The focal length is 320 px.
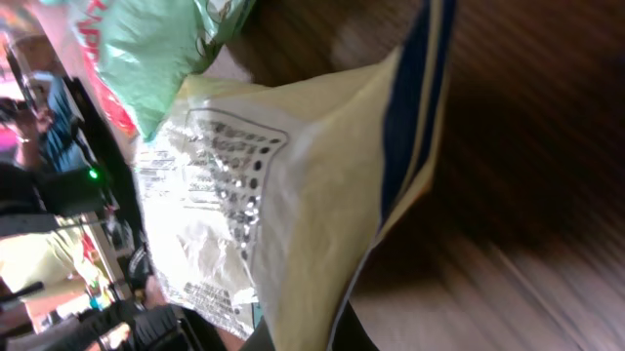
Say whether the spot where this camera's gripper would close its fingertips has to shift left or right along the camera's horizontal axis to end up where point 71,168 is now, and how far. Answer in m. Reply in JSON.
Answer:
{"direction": "left", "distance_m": 0.321}

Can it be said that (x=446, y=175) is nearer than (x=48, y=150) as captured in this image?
Yes

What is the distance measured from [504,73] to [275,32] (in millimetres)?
80

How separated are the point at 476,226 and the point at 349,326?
4.3cm

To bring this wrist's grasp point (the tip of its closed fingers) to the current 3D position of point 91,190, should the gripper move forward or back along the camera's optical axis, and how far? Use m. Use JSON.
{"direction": "forward", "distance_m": 0.323}

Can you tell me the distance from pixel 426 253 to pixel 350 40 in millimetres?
68

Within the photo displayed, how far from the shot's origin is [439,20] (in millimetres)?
71

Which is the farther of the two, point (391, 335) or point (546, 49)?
point (391, 335)

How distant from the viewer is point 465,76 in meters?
0.07

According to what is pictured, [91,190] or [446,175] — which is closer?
[446,175]

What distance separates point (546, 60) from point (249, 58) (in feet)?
0.35

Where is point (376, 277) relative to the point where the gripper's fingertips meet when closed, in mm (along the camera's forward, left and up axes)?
(23, -25, -3)

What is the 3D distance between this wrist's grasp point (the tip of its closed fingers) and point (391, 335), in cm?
5.0

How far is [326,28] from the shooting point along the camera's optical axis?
0.10 m

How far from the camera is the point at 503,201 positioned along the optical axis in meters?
0.07

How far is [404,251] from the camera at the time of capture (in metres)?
0.10

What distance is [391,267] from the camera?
0.11 m

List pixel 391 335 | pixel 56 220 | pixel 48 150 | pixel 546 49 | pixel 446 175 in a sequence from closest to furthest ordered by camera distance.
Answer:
pixel 546 49 < pixel 446 175 < pixel 391 335 < pixel 56 220 < pixel 48 150

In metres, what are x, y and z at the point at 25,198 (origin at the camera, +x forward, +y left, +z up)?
(0.370, 0.335, -0.028)

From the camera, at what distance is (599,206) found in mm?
62

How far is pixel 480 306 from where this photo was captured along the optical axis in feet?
0.29

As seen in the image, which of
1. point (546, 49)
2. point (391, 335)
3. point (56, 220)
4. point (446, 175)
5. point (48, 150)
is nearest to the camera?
point (546, 49)

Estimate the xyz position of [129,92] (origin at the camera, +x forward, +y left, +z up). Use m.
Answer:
(0.117, 0.067, 0.031)

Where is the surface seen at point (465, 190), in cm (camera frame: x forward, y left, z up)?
(8.1, -4.0, -0.4)

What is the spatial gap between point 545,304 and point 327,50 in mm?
91

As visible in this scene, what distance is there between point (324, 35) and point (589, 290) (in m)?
0.09

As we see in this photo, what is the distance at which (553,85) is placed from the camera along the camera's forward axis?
0.201ft
